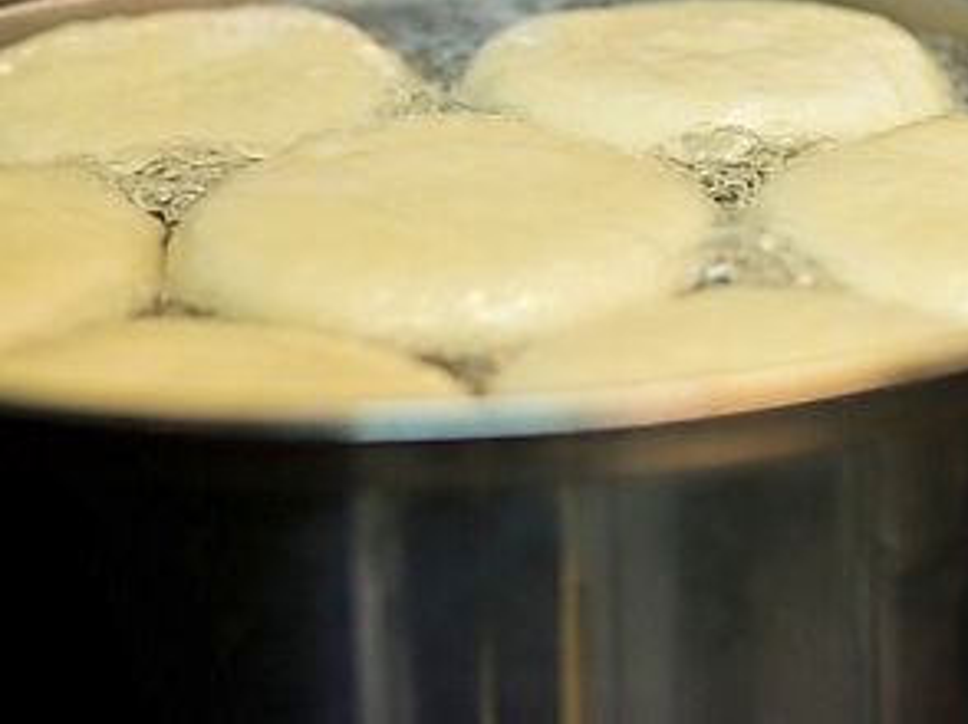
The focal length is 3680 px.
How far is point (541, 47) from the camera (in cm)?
81.4
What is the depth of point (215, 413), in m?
0.59
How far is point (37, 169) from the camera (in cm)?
76.4
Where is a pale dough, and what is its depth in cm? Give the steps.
Position in the image: (439, 235)
Opposite edges: (169, 255), (709, 222)
Span in pixels = sqrt((709 - 169)**2 + (255 - 222)**2) = 541 px
True span ~ 10.6 cm
Depth = focal length * true span / span in pixels = 3680 * 10.6 / 541 = 72.1 cm
